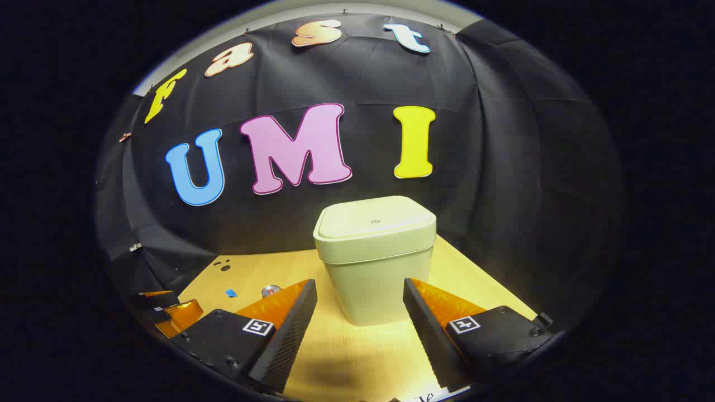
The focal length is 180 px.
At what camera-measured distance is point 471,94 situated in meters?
0.485

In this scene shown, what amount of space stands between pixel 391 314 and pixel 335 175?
0.482m

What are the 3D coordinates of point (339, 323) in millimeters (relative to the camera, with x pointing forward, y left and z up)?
(347, 44, -327)

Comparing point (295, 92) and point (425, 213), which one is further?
point (295, 92)

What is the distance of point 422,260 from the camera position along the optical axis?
26.1cm

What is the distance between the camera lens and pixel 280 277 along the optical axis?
553mm

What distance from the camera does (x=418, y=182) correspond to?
0.634m

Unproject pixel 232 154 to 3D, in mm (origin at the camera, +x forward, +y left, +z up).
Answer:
(477, 431, 200)

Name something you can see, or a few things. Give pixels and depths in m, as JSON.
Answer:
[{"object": "lidded bin", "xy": [373, 257], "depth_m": 0.250}]

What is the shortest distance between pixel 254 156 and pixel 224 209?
0.902 ft

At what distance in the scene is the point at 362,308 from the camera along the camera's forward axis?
0.954 feet

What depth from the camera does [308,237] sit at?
680mm

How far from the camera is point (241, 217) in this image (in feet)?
1.941

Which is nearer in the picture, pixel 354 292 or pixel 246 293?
pixel 354 292

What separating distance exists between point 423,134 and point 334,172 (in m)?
0.346

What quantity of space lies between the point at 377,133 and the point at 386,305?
1.771ft

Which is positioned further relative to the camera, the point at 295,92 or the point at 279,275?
the point at 279,275

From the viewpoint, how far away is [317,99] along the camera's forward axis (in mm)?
460
